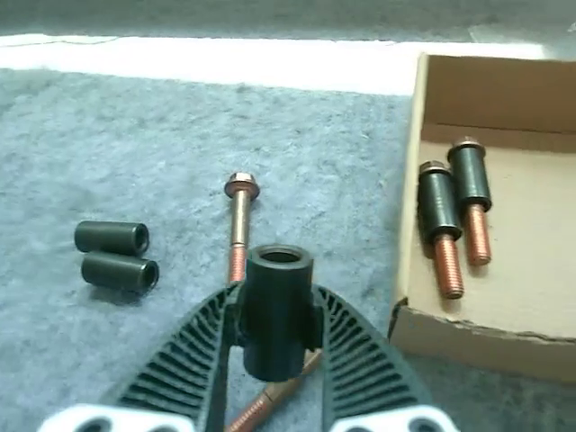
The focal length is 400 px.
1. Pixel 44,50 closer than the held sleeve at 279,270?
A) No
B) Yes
A
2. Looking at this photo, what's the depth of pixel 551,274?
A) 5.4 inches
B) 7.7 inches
B
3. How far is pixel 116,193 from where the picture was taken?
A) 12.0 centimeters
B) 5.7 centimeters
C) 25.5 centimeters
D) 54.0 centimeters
C
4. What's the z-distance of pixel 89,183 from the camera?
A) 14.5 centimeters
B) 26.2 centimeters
B
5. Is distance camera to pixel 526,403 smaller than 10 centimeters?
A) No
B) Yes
A
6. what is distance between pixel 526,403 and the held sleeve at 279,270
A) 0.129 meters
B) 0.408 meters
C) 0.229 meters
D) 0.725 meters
A
